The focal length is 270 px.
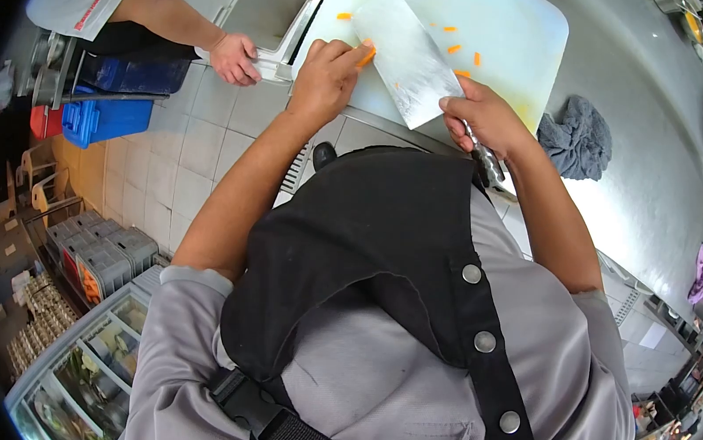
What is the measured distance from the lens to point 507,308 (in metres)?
0.16

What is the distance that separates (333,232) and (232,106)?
1.27m

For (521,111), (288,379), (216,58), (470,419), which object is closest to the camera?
(470,419)

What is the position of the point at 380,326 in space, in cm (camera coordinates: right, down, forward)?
(1.8, 7.0, 16.8)

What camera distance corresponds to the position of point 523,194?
292 mm

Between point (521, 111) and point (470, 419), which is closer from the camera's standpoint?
point (470, 419)

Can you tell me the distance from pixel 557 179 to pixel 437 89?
18.8 centimetres

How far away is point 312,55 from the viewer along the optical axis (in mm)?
311

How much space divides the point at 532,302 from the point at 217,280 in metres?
0.28

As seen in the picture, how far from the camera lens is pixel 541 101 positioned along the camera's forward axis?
1.065 ft

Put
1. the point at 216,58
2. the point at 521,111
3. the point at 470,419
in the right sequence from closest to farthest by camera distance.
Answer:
1. the point at 470,419
2. the point at 521,111
3. the point at 216,58

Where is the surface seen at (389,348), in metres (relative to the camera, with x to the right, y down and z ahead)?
(0.023, 0.082, 0.159)

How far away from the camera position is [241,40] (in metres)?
0.49

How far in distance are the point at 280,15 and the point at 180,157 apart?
0.94 m

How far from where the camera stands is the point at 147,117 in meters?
1.17

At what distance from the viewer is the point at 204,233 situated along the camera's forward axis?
277mm

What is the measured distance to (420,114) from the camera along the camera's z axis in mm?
330

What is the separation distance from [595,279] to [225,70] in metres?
0.82

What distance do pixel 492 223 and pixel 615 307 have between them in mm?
2134

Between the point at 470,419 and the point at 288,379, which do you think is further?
the point at 288,379

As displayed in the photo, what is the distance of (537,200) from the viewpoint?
0.27m

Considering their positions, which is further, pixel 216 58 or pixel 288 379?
pixel 216 58

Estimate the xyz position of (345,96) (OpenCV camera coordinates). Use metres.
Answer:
(-0.011, -0.167, 0.342)
